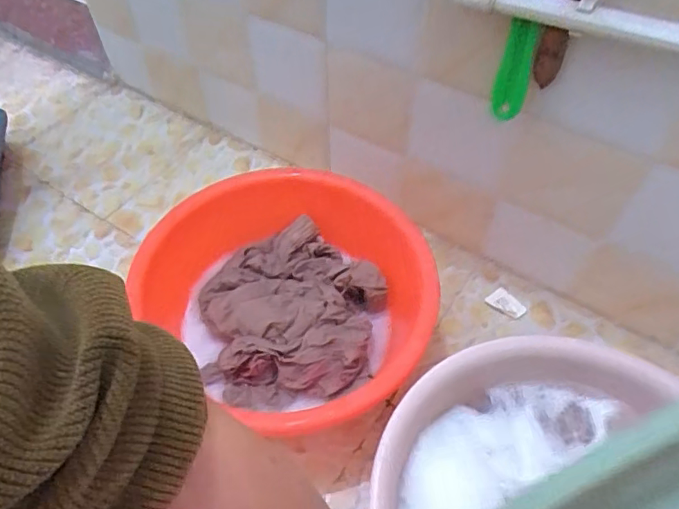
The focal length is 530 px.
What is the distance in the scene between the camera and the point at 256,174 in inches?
32.49

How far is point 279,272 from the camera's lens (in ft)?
2.733

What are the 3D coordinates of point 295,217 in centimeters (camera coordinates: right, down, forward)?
(-7.1, -5.9, 85.0)

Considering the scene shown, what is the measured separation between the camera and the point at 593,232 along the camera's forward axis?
2.569 feet

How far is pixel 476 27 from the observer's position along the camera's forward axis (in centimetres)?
60.1

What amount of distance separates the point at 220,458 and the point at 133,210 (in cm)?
76.2

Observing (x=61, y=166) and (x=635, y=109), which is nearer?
(x=635, y=109)

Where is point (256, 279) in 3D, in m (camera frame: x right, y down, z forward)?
(-0.130, 0.038, 0.828)

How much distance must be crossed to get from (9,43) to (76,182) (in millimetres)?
569

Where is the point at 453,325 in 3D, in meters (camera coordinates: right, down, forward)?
(0.171, 0.107, 0.820)

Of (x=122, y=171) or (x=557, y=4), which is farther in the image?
(x=122, y=171)

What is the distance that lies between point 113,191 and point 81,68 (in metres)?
0.393

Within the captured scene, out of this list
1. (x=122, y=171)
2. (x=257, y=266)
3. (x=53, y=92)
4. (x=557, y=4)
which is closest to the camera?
(x=557, y=4)

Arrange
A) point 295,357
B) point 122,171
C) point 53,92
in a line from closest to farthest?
point 295,357, point 122,171, point 53,92

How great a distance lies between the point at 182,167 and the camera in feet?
3.485

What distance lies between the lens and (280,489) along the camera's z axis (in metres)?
0.300

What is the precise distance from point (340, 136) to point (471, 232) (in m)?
0.274

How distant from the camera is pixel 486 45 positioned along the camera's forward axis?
0.623 metres

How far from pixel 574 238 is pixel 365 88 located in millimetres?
405

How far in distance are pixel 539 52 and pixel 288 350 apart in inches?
18.65

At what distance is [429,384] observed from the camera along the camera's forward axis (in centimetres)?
60.9

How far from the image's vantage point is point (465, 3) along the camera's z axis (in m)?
0.562

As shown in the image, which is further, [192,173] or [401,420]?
[192,173]
